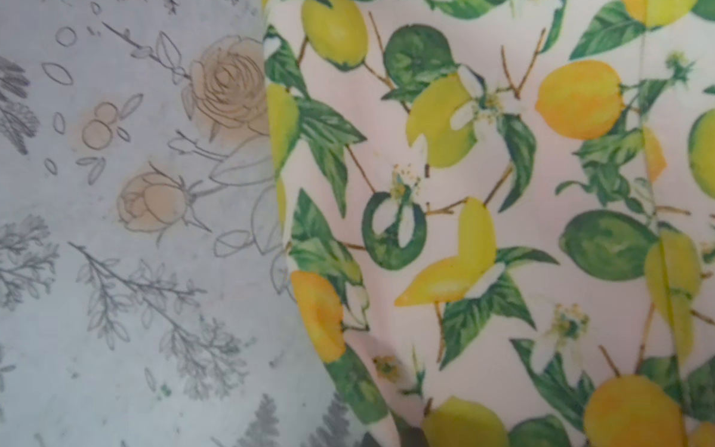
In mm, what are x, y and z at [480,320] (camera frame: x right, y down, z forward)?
(31, 23, 98)

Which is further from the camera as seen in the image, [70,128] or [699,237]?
[70,128]

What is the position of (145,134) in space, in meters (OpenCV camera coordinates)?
(-0.061, -0.024, 0.123)

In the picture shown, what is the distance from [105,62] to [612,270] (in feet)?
0.504

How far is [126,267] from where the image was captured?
11.6cm

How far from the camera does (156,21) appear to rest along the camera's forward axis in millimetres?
130

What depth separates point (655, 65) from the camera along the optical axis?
99 millimetres

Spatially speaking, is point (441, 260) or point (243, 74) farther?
point (243, 74)

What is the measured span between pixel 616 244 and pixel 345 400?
75mm

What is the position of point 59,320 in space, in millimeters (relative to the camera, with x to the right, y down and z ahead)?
(-79, 24, 115)

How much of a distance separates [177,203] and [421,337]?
7.6 centimetres

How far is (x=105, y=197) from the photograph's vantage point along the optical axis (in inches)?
4.75

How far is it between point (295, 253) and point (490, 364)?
5.5cm

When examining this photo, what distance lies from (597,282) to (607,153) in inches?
1.23

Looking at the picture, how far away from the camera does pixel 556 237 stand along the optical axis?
98 mm

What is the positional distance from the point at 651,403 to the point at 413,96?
9.2cm

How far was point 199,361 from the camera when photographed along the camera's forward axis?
109 millimetres

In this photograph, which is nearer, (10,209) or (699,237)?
(699,237)

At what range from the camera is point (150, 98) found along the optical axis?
125 mm

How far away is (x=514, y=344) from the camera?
9.5cm

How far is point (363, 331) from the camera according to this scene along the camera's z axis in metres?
0.099
